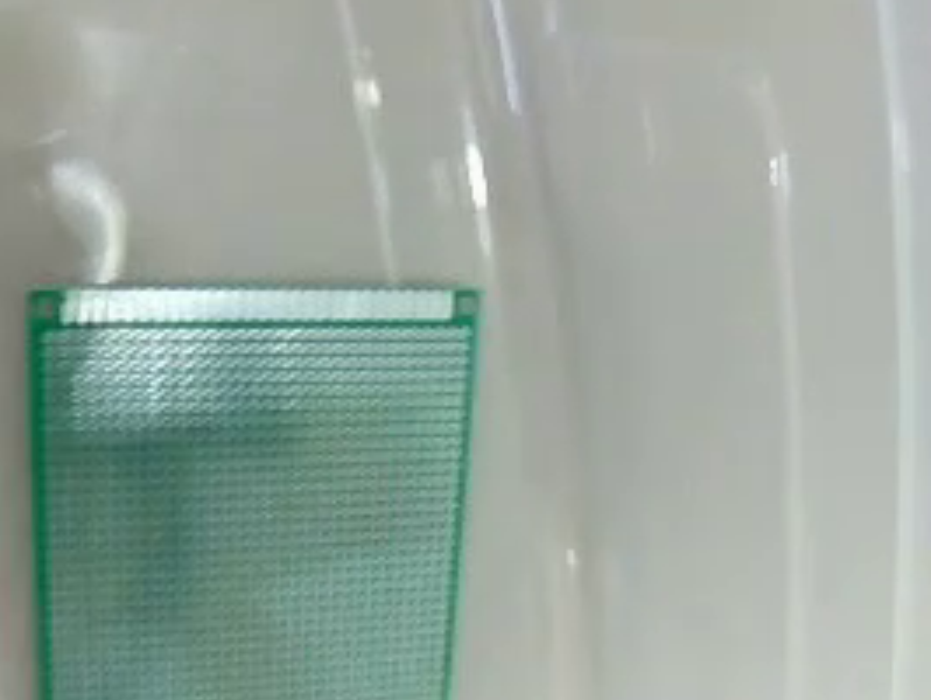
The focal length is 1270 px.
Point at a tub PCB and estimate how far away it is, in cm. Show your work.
Pixel: (253, 575)
Endpoints: (36, 589), (460, 589)
Apparent size = 460 - 36 = 424 px
Physical size ~ 8.1 cm
Depth = focal length * physical size / apparent size = 1270 * 8.1 / 424 = 24.3 cm
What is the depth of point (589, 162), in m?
0.227
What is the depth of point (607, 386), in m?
0.242
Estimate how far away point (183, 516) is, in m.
0.225
